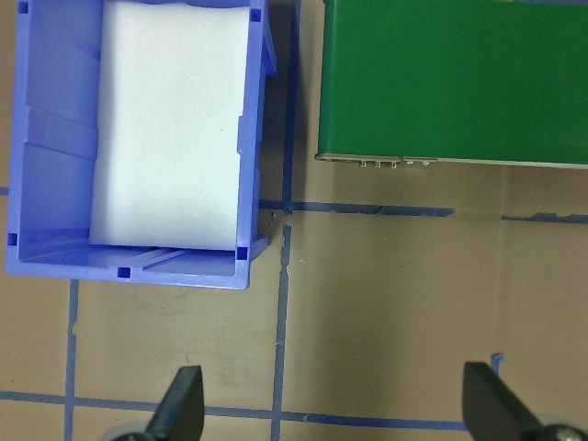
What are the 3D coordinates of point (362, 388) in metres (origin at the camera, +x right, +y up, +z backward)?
(0.073, -0.188, -0.479)

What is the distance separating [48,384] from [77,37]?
38.8 centimetres

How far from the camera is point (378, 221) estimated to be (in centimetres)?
47.3

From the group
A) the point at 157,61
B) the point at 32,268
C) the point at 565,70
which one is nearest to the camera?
the point at 32,268

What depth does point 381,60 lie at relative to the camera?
0.40 meters

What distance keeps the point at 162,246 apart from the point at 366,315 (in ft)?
0.77

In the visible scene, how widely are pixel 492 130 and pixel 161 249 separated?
35.1 cm

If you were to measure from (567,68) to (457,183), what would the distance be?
145 mm

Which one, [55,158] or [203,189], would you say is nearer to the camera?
[55,158]

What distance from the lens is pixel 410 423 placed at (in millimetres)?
476

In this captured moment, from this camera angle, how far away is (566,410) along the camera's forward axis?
46.8 centimetres

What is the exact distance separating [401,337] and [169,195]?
29.6 cm

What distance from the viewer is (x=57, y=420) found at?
0.50 m

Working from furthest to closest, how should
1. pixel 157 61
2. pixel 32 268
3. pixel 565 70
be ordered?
pixel 157 61, pixel 565 70, pixel 32 268

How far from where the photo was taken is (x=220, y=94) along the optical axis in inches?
17.41

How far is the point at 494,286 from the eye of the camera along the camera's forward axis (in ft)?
1.54

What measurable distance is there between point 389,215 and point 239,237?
0.654 feet

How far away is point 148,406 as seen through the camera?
19.38 inches

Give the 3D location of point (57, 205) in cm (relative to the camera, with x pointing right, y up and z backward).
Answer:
(-22.1, 1.5, -39.2)

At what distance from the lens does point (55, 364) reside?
49.6 centimetres

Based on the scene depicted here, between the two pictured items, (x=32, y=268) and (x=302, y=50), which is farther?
(x=302, y=50)

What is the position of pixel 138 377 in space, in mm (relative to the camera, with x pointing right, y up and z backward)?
(-184, -180, -491)
